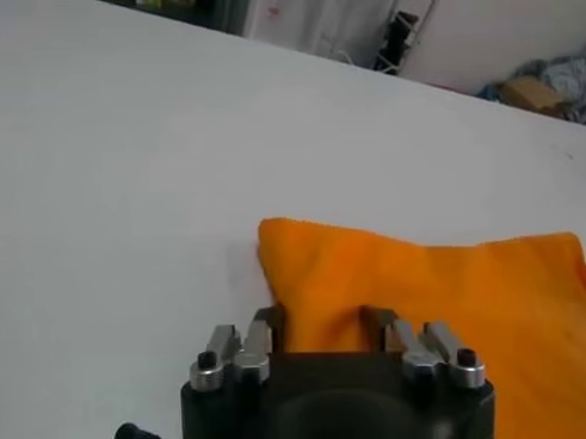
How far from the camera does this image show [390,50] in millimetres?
1839

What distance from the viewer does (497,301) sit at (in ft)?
0.89

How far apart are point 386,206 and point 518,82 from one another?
2305 millimetres

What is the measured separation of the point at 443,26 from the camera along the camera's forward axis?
78.96 inches

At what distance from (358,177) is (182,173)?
0.15 metres

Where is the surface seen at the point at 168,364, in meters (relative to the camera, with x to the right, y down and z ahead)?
(-0.059, 0.069, 0.186)

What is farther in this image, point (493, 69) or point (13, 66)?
point (493, 69)

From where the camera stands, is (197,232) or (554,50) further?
(554,50)

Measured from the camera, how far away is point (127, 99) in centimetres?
32.6

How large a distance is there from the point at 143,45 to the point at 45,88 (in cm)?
12.8

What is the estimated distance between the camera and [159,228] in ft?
0.80

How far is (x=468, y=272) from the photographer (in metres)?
0.28

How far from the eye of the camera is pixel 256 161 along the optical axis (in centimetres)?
32.1

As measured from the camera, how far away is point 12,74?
304mm

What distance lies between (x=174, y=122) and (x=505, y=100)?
228.9 centimetres

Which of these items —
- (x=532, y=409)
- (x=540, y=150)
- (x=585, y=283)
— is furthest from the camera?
(x=540, y=150)

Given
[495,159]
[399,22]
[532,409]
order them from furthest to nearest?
[399,22] > [495,159] > [532,409]

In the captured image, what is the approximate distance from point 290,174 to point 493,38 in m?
2.33

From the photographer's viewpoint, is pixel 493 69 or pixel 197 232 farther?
pixel 493 69

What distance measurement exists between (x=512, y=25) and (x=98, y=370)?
2.56 m

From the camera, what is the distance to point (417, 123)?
475 mm

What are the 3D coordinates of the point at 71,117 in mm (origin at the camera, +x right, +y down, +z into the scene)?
(-162, -74, 289)

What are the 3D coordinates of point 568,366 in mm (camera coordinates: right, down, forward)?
(184, 98, 252)
